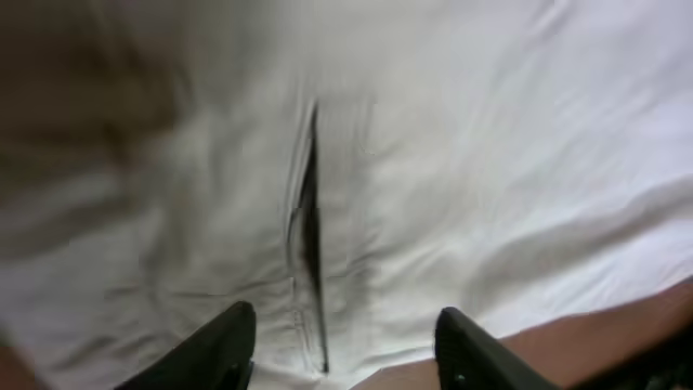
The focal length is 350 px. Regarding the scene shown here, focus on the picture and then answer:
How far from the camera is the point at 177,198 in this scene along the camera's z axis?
0.458 feet

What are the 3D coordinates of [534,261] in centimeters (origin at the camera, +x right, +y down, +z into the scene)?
(13.2, 4.6, 24.8)

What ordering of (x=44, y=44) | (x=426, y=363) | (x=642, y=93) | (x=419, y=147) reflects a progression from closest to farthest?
(x=44, y=44), (x=419, y=147), (x=642, y=93), (x=426, y=363)

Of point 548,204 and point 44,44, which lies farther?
point 548,204

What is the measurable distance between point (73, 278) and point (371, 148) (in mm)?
134

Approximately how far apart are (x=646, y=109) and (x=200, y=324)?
0.291 metres

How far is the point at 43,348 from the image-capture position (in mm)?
146

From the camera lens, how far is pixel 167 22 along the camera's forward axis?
114 mm

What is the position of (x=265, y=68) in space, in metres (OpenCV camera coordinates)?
(-0.031, -0.048, 0.131)

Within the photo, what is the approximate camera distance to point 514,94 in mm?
178

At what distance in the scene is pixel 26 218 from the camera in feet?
0.404

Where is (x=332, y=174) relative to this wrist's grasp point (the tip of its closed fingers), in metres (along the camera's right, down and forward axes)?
(-0.006, -0.043, 0.065)

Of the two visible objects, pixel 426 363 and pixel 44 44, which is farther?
pixel 426 363

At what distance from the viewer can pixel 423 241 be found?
199 mm

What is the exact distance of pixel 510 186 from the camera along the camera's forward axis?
206mm

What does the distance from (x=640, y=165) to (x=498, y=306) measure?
0.460 ft

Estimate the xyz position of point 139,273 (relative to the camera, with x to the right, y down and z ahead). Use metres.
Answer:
(-0.088, 0.033, 0.147)

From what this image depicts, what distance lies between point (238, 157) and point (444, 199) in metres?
0.110

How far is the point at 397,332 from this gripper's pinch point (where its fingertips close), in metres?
0.146

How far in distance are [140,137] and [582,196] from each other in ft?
0.847

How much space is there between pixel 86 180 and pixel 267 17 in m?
0.087

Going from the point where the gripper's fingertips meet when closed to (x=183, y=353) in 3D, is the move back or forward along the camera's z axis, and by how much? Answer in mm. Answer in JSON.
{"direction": "back", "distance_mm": 31}

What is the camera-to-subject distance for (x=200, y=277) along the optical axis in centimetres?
15.9

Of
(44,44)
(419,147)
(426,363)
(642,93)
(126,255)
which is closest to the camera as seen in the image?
(44,44)

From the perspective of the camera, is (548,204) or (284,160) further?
(548,204)

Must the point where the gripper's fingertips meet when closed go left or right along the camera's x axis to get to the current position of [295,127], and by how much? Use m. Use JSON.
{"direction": "left", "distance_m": 0.021}

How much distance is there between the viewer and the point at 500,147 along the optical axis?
19.0cm
